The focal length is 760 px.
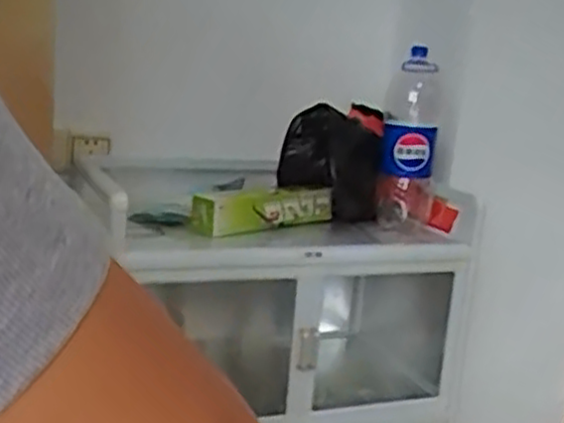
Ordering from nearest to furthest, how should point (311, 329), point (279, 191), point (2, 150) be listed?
point (2, 150), point (311, 329), point (279, 191)

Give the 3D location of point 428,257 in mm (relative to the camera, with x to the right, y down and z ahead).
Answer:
(252, 79, 1313)

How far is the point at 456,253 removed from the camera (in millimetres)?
1287

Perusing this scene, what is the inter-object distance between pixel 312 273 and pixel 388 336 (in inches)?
18.09

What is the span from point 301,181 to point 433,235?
0.861ft

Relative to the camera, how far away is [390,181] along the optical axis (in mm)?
1310

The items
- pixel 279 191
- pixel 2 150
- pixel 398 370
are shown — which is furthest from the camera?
pixel 398 370

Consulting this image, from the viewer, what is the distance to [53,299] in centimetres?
21.4

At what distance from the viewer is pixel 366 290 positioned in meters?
1.618

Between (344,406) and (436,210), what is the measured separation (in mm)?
385

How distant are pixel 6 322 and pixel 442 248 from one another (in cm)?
116.3

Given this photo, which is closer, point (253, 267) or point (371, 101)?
point (253, 267)

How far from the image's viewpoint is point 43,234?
21.5 centimetres

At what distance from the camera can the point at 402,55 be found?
130.5 centimetres

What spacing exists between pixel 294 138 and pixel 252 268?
246mm

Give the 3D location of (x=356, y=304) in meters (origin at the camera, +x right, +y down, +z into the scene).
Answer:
(0.160, 0.198, 1.623)

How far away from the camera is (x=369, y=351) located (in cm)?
163.0

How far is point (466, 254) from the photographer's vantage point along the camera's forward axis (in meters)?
1.285

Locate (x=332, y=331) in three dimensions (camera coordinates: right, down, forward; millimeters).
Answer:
(111, 265, 1684)

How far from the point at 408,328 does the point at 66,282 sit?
1349 millimetres

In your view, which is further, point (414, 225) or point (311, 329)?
point (414, 225)

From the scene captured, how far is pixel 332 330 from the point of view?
1670mm
